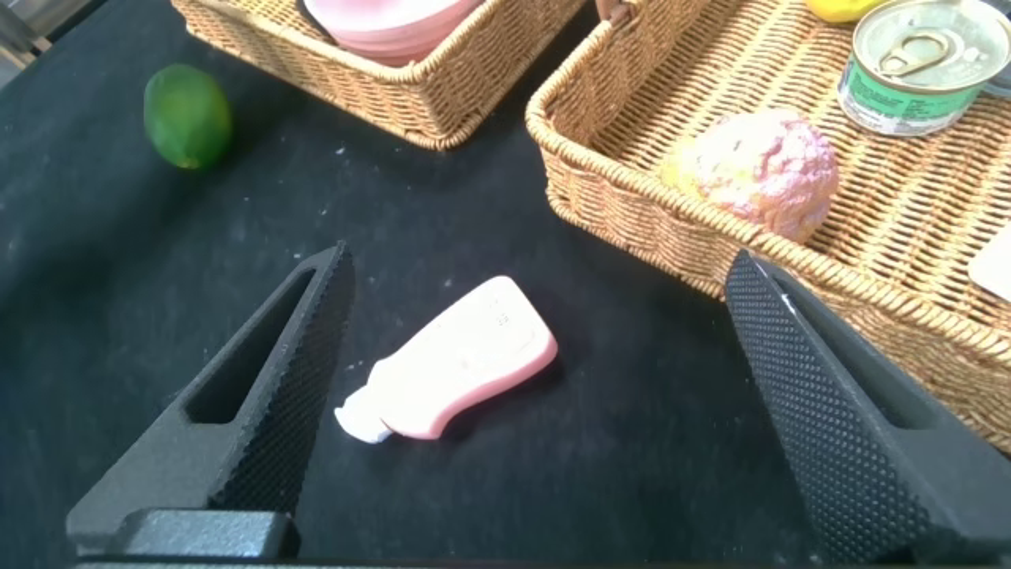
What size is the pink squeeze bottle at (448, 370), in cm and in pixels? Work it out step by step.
Actual span ~ 11.1 cm
Edge pixels: (356, 437), (535, 309)
Span in the image = sqrt((535 - 356)**2 + (437 - 309)**2) = 220 px
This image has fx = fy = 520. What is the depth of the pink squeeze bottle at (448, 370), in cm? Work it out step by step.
Depth = focal length * actual span / span in the image = 520 * 11.1 / 220 = 26.2 cm
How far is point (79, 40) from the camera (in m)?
0.595
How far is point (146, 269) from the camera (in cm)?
38.3
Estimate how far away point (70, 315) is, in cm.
37.8
